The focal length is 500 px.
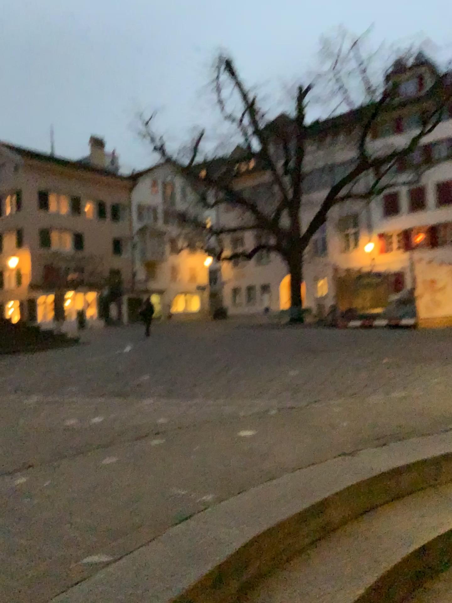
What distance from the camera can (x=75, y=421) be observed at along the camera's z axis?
4.09 meters

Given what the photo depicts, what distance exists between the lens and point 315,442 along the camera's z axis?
3018 mm

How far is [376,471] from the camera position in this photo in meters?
2.45

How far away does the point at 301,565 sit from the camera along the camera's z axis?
179cm

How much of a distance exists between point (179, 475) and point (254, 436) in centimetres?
98

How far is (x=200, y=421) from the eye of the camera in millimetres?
4027

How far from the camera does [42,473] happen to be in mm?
2779

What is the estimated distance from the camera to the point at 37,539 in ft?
5.97

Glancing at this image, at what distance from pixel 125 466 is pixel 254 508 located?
3.32 feet

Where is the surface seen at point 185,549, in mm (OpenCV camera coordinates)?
(-129, 838, 1661)

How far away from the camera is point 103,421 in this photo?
408 cm

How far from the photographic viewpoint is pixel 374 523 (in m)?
2.19

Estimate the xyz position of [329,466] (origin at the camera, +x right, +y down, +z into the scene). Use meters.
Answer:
(0.52, 0.86, 2.52)

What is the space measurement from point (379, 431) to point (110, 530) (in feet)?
6.36

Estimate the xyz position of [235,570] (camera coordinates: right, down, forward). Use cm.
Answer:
(3, 86, 157)
